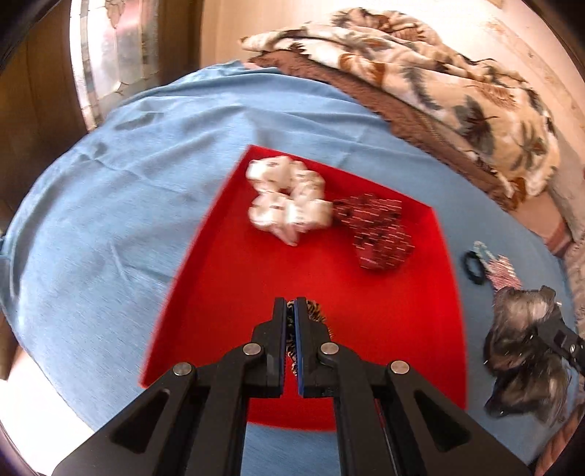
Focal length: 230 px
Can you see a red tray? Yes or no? Yes
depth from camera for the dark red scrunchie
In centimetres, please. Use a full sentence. The dark red scrunchie is at a depth of 19.4 centimetres.
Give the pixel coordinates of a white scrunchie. (285,203)
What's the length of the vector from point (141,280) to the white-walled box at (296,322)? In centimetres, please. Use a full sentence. I can't see the white-walled box here.
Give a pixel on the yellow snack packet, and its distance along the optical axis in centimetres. There isn't a yellow snack packet in this view.
